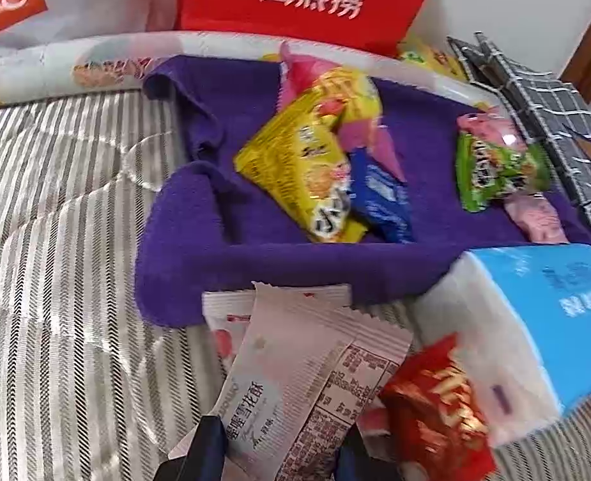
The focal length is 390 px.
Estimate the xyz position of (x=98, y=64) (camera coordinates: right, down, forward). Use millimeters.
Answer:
(-143, -143, 252)

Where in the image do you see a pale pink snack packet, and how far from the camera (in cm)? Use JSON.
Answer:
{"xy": [309, 396], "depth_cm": 10.4}

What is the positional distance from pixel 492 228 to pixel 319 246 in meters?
0.19

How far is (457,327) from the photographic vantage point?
0.18 meters

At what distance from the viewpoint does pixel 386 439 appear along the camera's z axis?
0.15m

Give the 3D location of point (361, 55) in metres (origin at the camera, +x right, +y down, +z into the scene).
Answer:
(0.062, -0.176, 0.337)

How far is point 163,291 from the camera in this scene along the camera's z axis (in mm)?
153

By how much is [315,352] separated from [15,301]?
14.4 centimetres

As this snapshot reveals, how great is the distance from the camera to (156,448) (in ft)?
0.41

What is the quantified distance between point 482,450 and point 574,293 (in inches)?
3.93

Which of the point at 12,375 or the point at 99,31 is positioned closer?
the point at 12,375

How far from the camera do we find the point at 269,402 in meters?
0.11

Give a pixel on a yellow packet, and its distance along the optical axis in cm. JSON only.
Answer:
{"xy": [303, 172], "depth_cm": 19.9}

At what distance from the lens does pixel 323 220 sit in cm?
19.9

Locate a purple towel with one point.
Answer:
(258, 242)

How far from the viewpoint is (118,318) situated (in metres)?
0.16

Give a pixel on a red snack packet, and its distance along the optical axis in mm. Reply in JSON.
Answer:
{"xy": [440, 428], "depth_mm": 138}

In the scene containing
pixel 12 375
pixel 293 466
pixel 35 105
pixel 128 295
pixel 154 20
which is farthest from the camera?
pixel 154 20

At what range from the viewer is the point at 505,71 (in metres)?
0.40

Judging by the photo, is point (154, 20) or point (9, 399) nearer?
point (9, 399)

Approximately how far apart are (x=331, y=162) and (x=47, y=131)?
206mm
